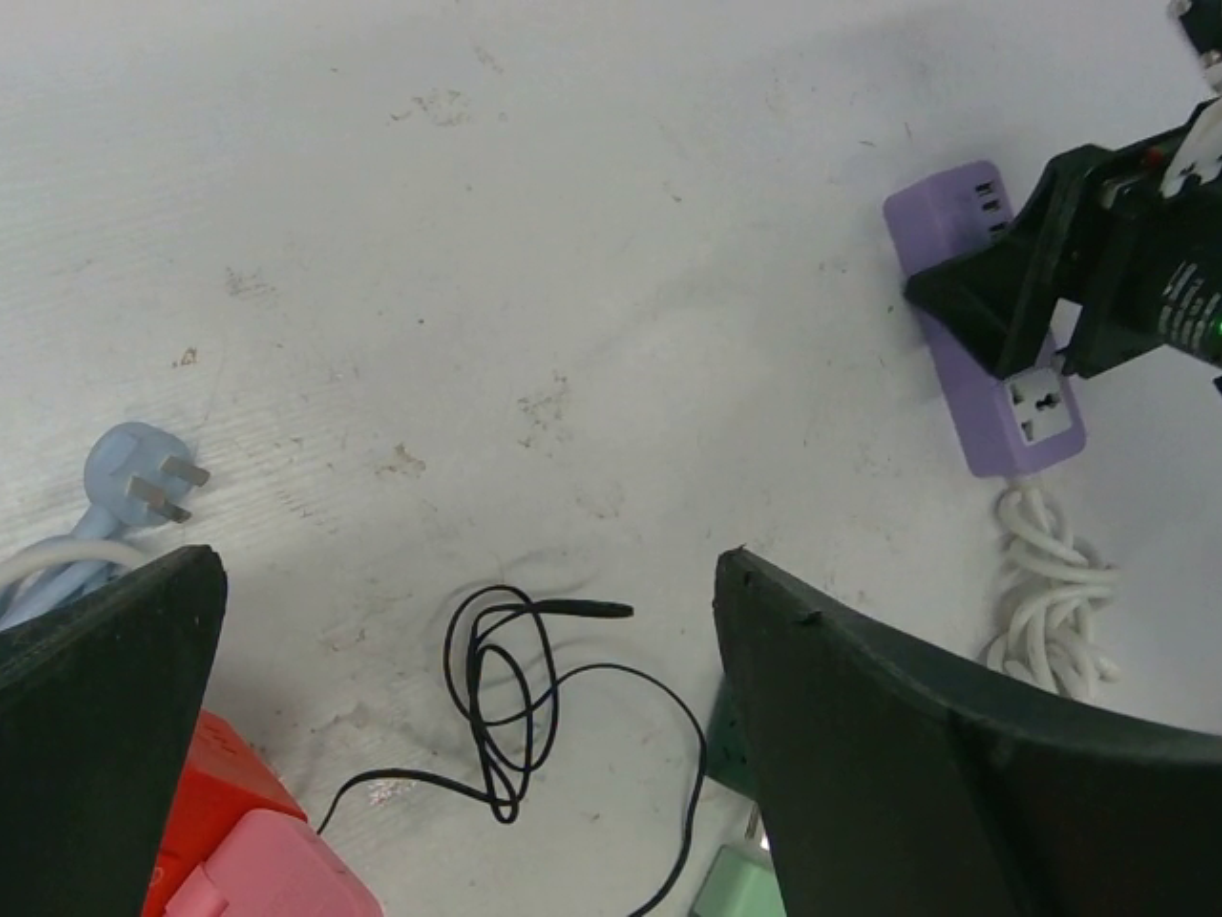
(1) Which way would a fan aimed from the plug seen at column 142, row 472 at the purple power strip push the air, left or right as seen by the camera?
Solution: Right
(2) In image terms, which way, right or left, should the gripper shift to go from the plug over to the purple power strip?
Solution: Right
